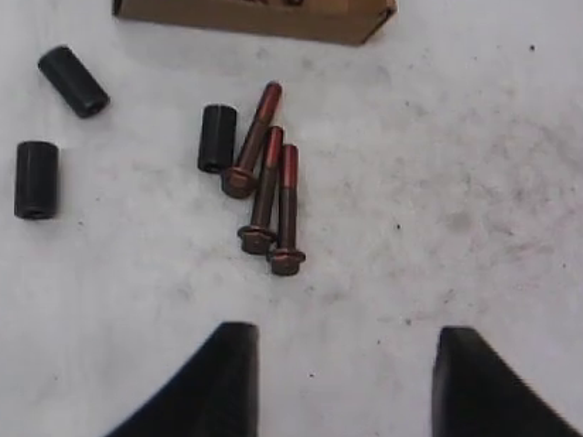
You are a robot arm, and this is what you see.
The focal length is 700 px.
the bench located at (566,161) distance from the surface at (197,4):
257 mm
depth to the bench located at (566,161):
451 mm
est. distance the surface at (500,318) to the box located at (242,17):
224 mm
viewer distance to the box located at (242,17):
382 mm
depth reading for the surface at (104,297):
333 mm
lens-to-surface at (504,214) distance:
422 mm
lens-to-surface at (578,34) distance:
492 mm
